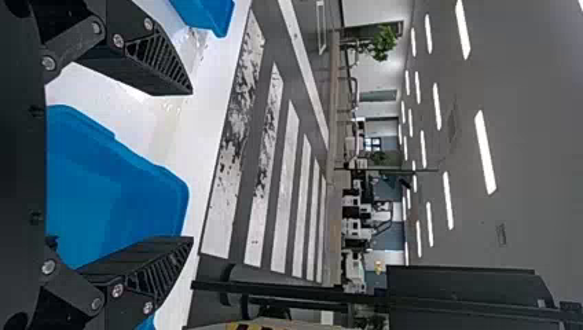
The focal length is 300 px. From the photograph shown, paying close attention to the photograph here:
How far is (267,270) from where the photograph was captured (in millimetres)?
3176

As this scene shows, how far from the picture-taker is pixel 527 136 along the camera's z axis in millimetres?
3247

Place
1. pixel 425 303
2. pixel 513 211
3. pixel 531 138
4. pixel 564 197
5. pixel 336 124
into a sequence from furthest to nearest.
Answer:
1. pixel 336 124
2. pixel 513 211
3. pixel 531 138
4. pixel 564 197
5. pixel 425 303

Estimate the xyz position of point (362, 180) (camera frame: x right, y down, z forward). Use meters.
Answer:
(2.281, 0.595, 10.312)

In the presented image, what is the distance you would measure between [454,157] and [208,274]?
5708mm

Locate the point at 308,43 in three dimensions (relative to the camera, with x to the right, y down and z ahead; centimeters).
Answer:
(22.8, -219.5, 543.1)

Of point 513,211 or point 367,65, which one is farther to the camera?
point 367,65

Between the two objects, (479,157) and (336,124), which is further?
(336,124)

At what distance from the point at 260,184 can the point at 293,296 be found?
1.59 metres

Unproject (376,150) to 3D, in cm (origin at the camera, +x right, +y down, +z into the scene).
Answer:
(294.5, -48.1, 1101.5)

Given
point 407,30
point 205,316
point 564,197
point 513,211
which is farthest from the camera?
point 407,30

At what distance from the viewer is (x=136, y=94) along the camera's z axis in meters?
0.47

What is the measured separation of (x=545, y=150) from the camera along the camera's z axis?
2904 mm

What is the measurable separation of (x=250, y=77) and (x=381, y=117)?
28.576 ft

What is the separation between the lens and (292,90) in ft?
14.02

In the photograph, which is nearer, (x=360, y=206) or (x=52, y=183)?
(x=52, y=183)

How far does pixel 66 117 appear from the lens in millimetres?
288

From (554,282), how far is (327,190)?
4.83 m

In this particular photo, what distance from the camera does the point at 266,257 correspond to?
314.9cm

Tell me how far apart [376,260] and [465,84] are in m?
8.21

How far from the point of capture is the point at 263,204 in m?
3.11

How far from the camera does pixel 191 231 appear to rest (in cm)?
60.0

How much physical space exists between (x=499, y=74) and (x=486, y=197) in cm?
175.6
